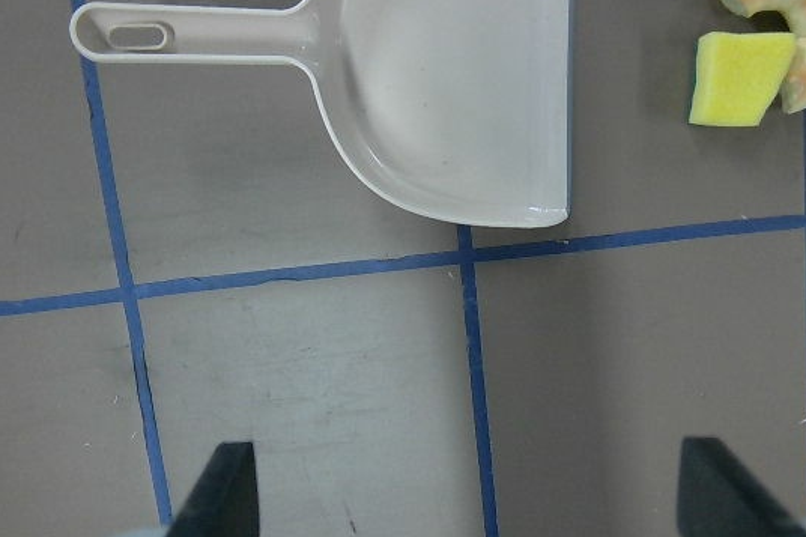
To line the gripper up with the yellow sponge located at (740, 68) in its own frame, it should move 18.5cm to the right and 10.6cm up.
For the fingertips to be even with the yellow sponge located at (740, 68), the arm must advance 31.5cm.
